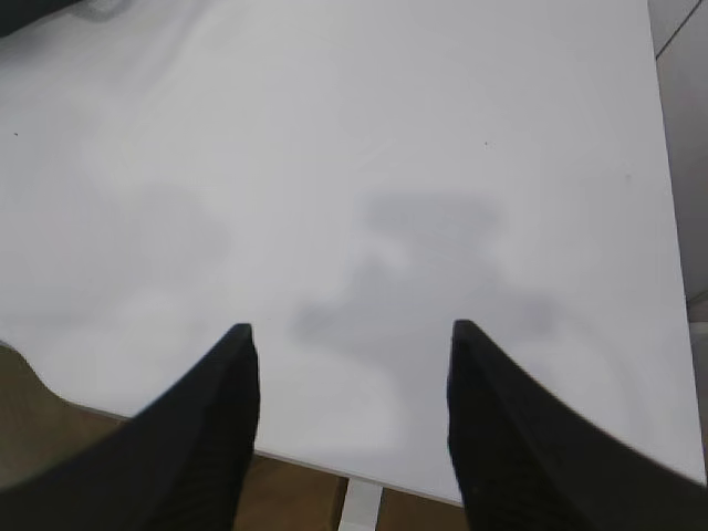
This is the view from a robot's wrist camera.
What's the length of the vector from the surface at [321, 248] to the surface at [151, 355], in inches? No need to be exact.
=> The distance is about 5 in.
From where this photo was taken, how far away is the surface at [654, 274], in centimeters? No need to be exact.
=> 42 cm or so.
